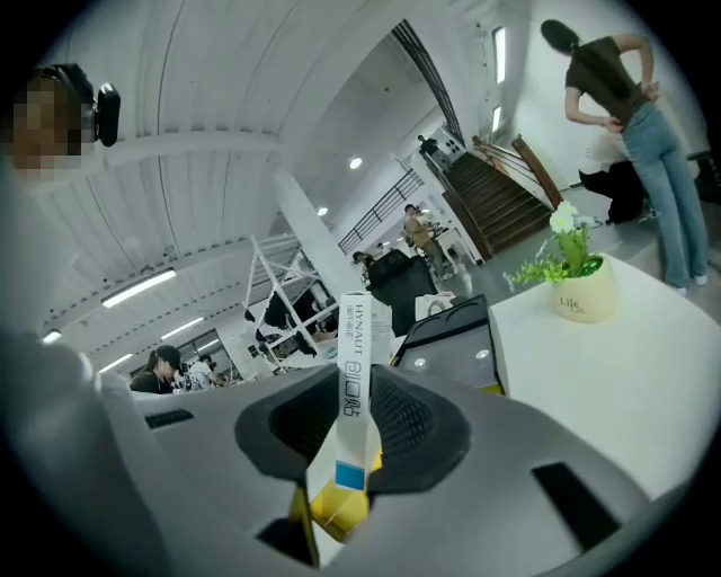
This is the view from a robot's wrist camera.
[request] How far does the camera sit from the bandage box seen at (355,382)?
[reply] Looks like 0.3 ft.
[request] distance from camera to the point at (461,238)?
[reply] Depth: 8.5 ft.
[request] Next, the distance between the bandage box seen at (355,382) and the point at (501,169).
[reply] Best guess: 16.5 ft.
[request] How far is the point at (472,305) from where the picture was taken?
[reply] About 1.1 ft.
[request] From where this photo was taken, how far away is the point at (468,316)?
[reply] About 1.0 ft from the camera.
